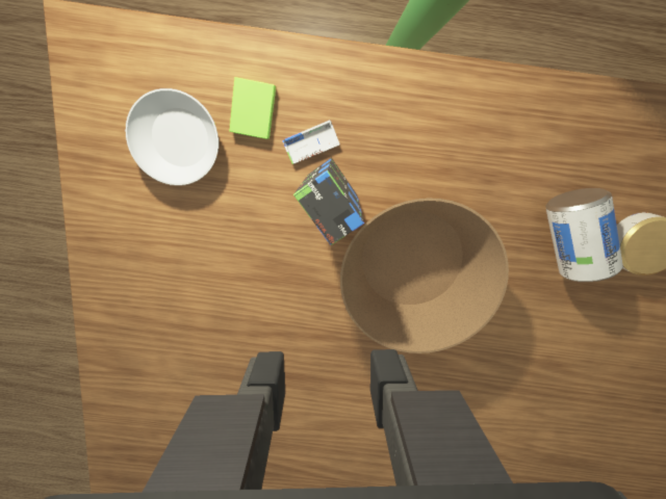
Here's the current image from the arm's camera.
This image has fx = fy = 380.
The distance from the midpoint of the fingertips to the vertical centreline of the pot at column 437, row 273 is 14.7 cm.
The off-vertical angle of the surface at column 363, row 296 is 21 deg.
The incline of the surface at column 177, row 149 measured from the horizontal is 0 deg.
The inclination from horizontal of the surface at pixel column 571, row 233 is 47 deg.
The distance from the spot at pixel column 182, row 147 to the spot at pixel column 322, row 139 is 19.1 cm.
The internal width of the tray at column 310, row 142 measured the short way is 3.0 cm.
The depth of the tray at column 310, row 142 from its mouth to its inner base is 0.8 cm.
